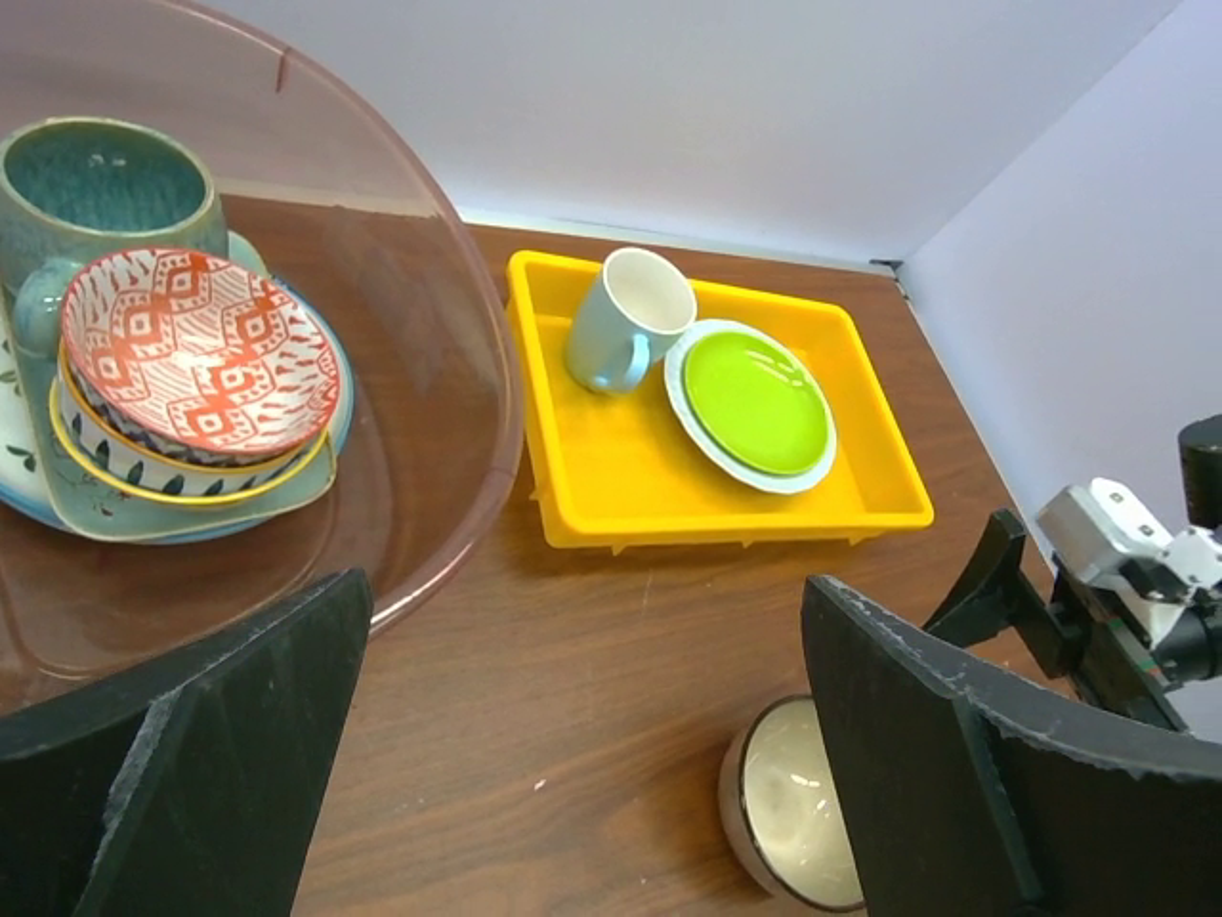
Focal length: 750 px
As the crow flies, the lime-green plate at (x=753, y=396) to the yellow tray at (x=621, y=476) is 15.8 centimetres.
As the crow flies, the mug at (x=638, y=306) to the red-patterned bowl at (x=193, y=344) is 31.6 centimetres.
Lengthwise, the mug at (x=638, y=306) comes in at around 12.0 centimetres.
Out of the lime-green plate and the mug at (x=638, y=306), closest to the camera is the mug.
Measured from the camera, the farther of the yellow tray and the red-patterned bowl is the yellow tray.
